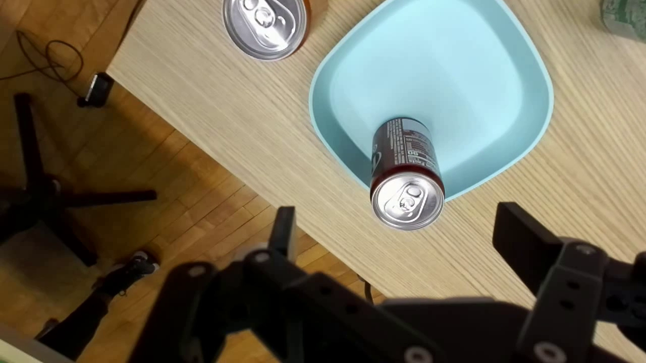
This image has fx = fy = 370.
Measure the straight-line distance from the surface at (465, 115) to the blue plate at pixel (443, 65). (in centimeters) 5.1 cm
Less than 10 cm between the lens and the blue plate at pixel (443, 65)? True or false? False
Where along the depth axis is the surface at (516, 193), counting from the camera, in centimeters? 37.8 cm
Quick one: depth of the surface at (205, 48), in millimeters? 345 mm
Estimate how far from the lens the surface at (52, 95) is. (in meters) 1.242 m
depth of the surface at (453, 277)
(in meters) 0.441 m
